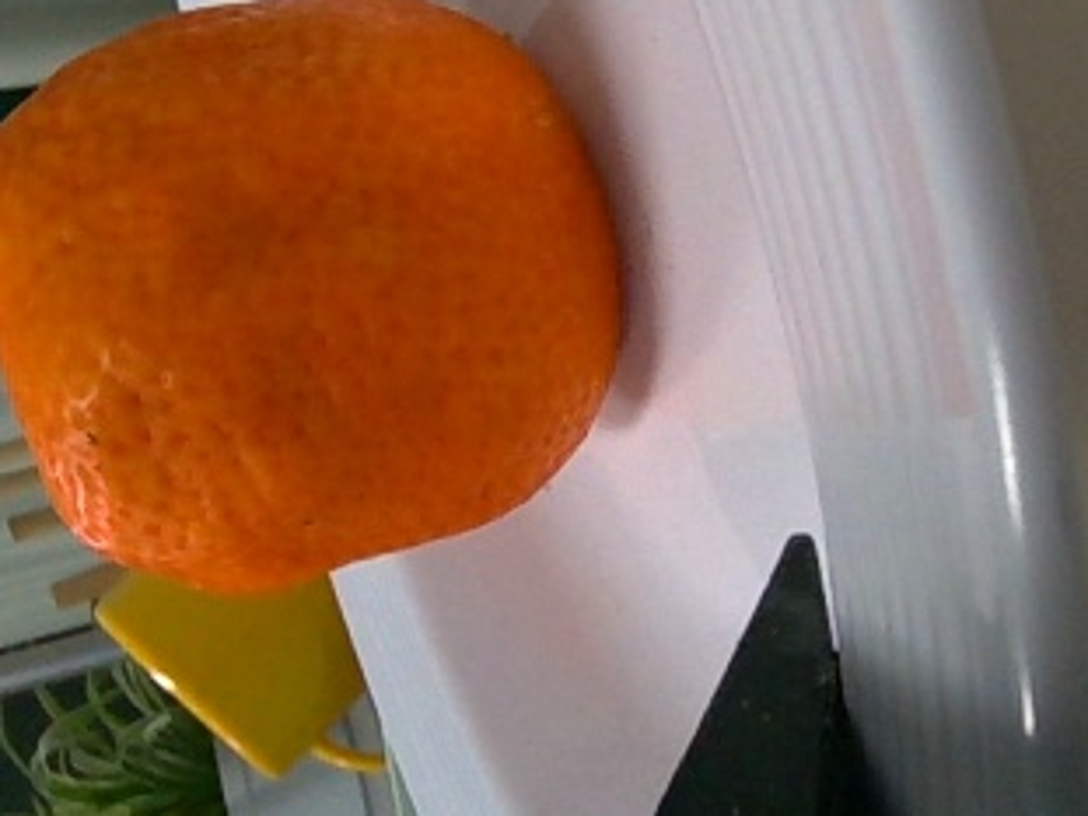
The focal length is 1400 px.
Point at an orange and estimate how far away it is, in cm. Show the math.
Pixel: (295, 253)
Opposite edges: (1, 370), (599, 186)
Size in pixels = √((599 - 1)² + (370 - 186)²) = 626 px
Physical size ≈ 6.2 cm
Depth = focal length · physical size / size in pixels = 1400 · 6.2 / 626 = 13.9 cm
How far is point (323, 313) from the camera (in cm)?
13.3
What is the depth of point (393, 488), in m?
0.141
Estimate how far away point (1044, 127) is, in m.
0.118
